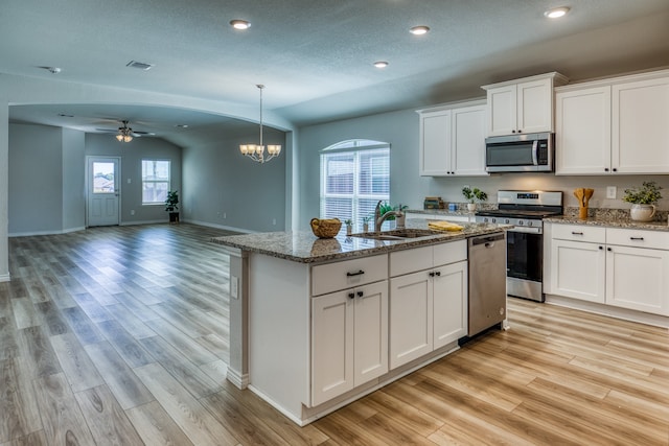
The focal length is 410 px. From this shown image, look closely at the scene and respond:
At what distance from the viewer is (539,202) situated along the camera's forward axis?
15.8 ft

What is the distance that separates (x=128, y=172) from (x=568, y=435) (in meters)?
12.8

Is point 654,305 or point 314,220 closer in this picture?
point 314,220

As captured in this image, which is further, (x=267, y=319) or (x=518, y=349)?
(x=518, y=349)

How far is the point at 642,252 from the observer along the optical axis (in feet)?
12.1

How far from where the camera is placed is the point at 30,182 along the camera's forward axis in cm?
959

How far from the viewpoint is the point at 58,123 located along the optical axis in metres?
9.45

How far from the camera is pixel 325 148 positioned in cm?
768

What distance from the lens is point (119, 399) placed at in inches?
93.7

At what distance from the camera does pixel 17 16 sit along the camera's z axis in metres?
3.40

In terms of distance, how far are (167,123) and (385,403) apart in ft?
29.4

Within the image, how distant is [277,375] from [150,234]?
29.1 ft

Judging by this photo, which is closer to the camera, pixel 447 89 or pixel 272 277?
pixel 272 277

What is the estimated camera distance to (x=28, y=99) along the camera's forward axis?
530cm

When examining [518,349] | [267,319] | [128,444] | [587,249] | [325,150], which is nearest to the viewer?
[128,444]

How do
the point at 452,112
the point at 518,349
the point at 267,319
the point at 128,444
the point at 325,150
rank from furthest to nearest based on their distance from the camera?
the point at 325,150
the point at 452,112
the point at 518,349
the point at 267,319
the point at 128,444

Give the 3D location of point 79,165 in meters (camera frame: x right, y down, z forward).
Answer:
(-6.53, -1.47, 10.60)

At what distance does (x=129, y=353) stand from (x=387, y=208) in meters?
2.29

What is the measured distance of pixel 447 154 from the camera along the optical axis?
5328 mm

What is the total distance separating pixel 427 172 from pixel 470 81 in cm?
125

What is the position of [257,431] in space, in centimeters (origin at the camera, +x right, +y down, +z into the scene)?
(-39, 105, 207)

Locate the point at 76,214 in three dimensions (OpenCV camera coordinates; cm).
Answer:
(-663, -22, 1064)

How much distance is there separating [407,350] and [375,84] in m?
3.89
